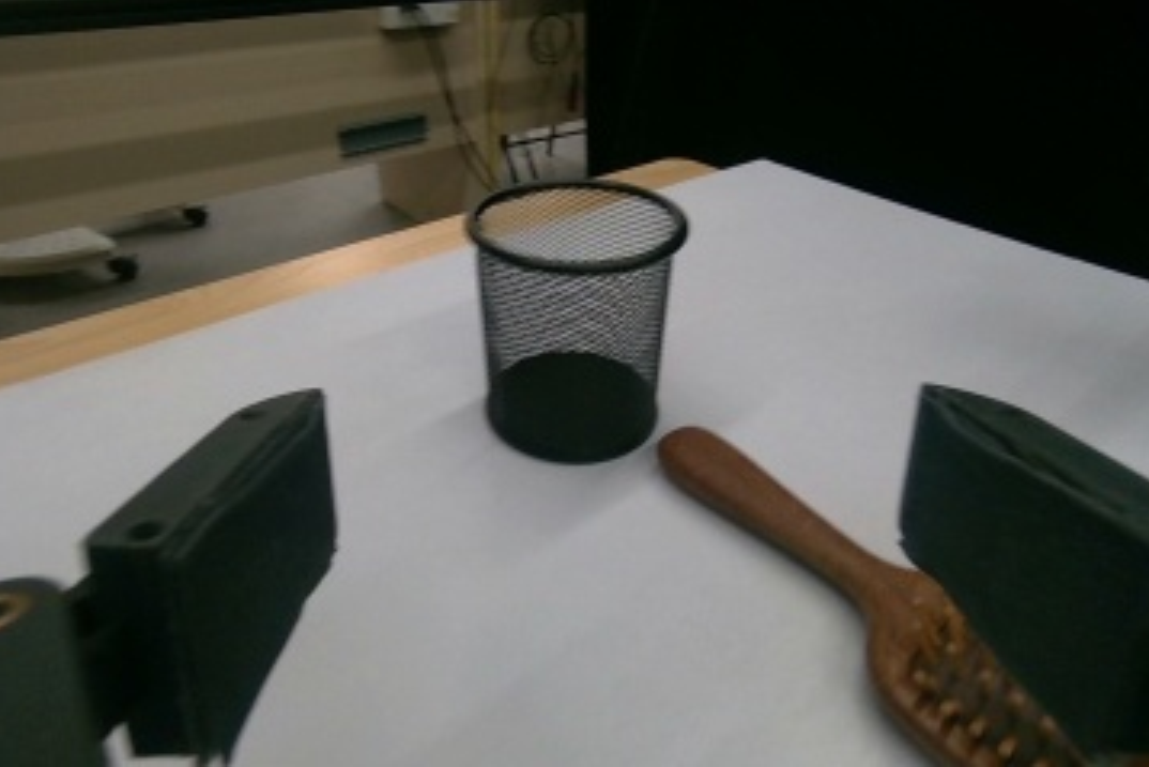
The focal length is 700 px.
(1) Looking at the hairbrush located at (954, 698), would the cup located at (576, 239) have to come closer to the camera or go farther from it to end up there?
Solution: closer
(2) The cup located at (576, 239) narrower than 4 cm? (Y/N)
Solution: N.
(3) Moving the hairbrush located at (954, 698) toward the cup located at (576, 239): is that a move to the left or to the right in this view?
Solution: left
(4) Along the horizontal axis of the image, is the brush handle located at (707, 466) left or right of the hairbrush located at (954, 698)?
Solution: left
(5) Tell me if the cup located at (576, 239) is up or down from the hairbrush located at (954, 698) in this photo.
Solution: up
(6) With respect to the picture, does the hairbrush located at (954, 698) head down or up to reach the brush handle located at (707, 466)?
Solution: up
